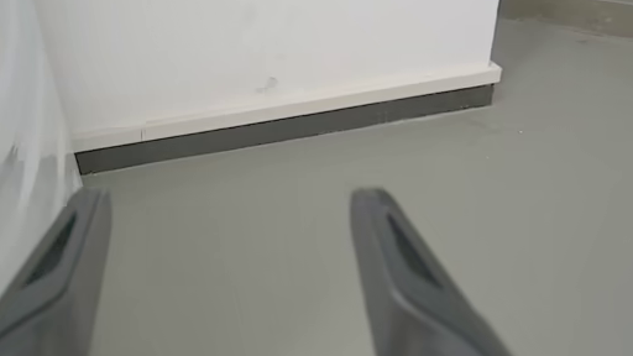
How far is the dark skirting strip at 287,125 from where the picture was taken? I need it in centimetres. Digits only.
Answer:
99.0
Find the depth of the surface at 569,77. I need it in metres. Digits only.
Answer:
1.161
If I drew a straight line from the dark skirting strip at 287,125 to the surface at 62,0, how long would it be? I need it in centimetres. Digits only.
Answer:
39.1
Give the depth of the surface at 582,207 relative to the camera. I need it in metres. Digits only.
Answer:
0.878
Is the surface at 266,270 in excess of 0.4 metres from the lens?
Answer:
yes
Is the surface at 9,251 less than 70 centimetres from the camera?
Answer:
yes
